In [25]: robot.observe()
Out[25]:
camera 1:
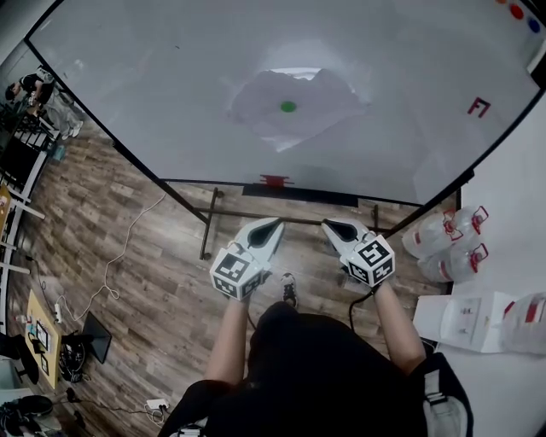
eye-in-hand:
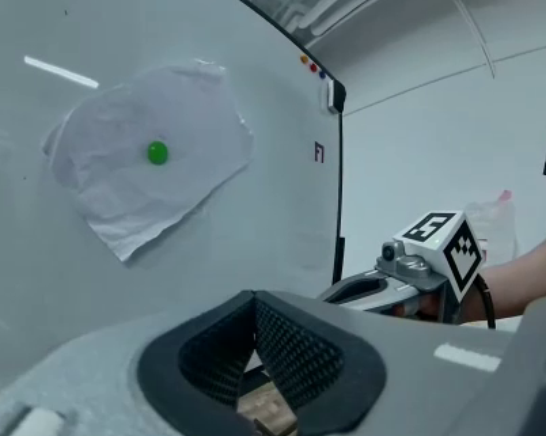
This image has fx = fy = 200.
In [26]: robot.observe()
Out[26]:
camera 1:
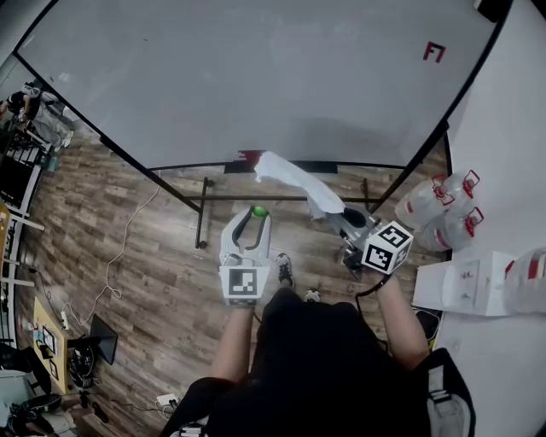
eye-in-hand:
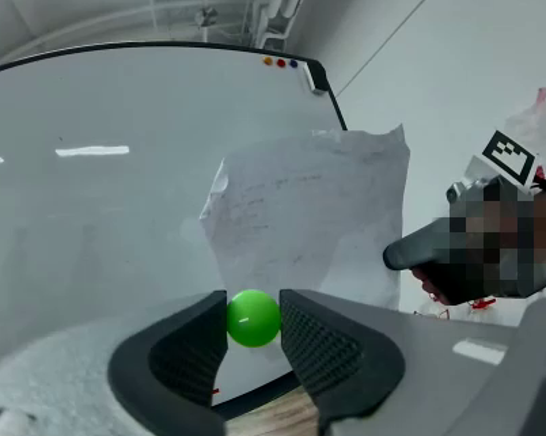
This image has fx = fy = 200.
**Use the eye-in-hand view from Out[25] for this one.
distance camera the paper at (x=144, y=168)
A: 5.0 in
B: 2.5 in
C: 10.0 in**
C

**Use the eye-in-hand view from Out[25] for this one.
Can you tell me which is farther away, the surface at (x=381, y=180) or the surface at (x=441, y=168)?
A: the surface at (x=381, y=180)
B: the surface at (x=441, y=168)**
A

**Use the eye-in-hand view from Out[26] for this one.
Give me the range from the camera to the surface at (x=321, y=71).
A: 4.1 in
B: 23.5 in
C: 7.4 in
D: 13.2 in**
B

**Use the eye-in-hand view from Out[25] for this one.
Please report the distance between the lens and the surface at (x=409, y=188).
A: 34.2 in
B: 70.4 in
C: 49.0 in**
C

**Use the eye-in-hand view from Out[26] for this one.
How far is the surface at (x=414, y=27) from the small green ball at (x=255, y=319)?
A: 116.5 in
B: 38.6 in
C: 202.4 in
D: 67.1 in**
D

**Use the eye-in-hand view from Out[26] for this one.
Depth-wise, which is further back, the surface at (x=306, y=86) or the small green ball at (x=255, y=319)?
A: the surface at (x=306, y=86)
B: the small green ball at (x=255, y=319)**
A

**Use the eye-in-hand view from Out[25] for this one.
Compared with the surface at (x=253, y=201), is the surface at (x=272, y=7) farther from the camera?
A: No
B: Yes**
B

